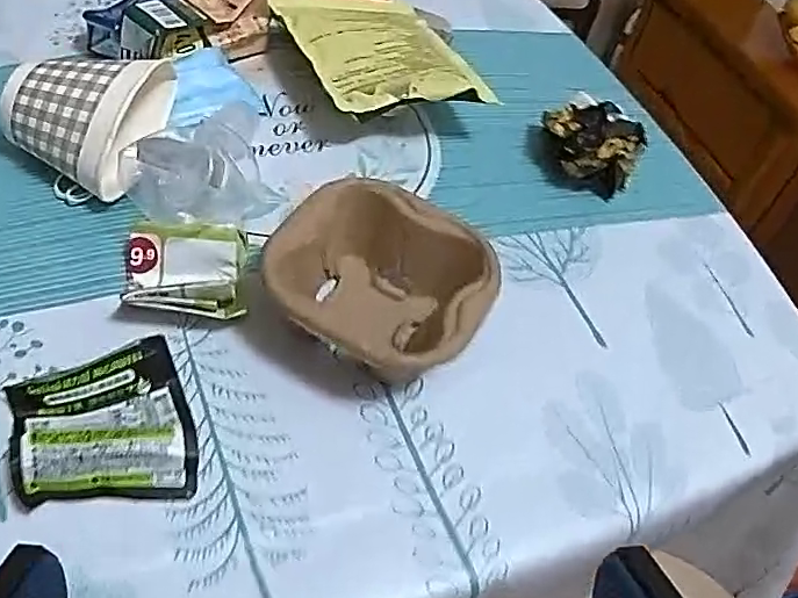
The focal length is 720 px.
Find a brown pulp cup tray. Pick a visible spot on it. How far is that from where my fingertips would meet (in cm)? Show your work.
Where the fingertips would meet: pixel (319, 548), depth ≈ 13.1 cm
Brown pulp cup tray: pixel (383, 279), depth ≈ 37.3 cm
Ahead = object depth - fingertip depth = 37.3 - 13.1 = 24.2 cm
Right of the fingertips ≈ 3.3 cm
Down from the fingertips ≈ -7.8 cm
Straight-line distance = √(ahead² + right² + down²) = √(24.2² + 3.3² + (-7.8)²) = 25.6 cm
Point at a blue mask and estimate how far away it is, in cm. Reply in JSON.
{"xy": [209, 93], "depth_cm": 42.1}
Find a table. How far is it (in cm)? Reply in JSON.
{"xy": [674, 389], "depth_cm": 36.3}
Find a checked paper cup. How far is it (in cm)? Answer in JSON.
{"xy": [81, 122], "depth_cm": 35.0}
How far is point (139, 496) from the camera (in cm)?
29.1
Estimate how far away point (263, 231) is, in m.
0.39
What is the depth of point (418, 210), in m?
0.35
